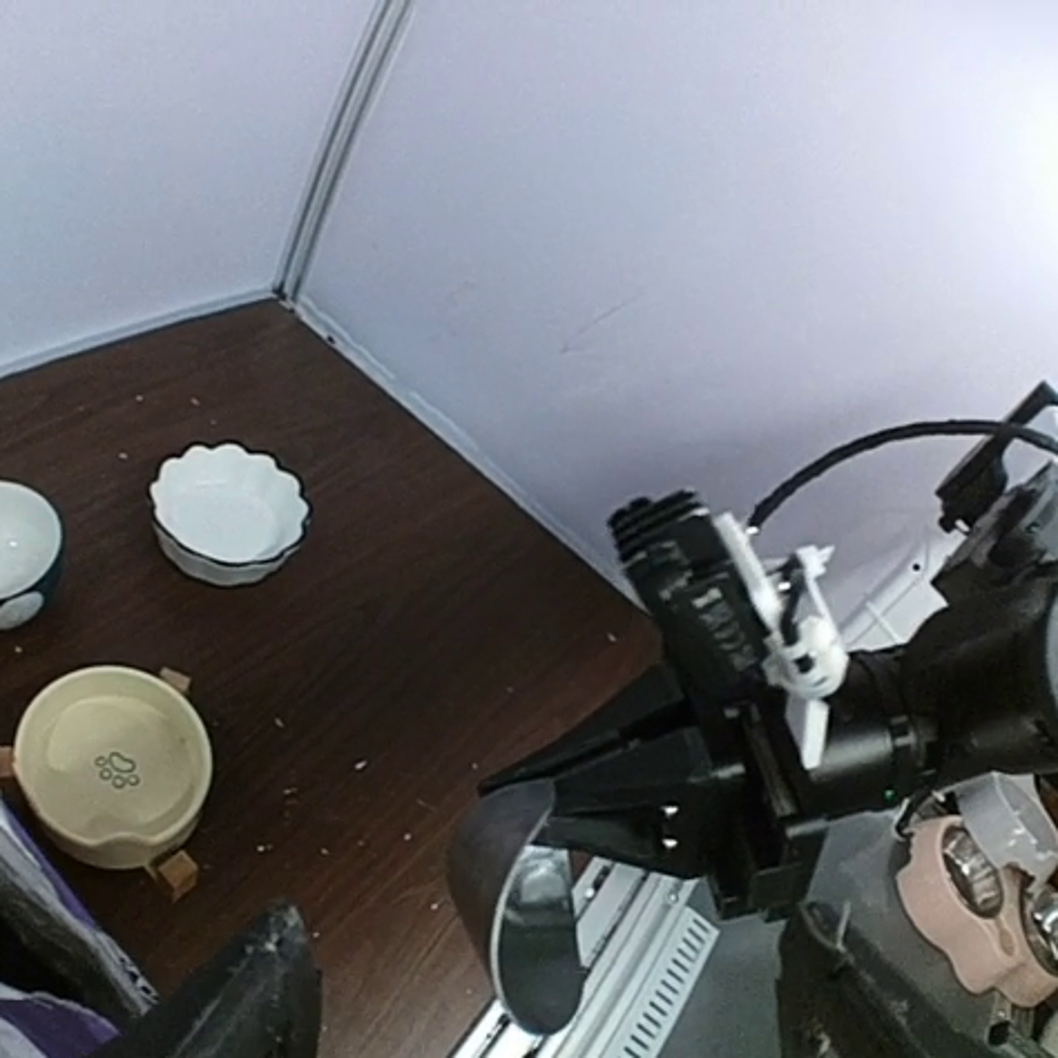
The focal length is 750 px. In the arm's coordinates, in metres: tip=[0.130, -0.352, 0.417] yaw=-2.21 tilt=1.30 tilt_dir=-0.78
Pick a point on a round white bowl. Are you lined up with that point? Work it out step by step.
Round white bowl: pixel (112, 760)
Spot straight below the gripper: below the picture
Error right in the picture: about -0.129 m
Error up in the picture: about 0.191 m
Picture right, in the arm's axes = (cos(yaw), sin(yaw)) = (cos(-2.21), sin(-2.21)) = (-0.597, -0.803)
Picture up, in the arm's axes = (-sin(yaw), cos(yaw)) = (0.803, -0.597)
Move = error right * picture right + error up * picture up = -0.129 * (-0.597, -0.803) + 0.191 * (0.803, -0.597) = (0.230, -0.010) m
Target = tip + move = (0.130, -0.352) + (0.230, -0.010) = (0.360, -0.362) m
Length of the move = sqrt(0.230^2 + (-0.010)^2) = 0.230 m
Lined up (within 0.02 m)? 0.230 >= 0.02, so no
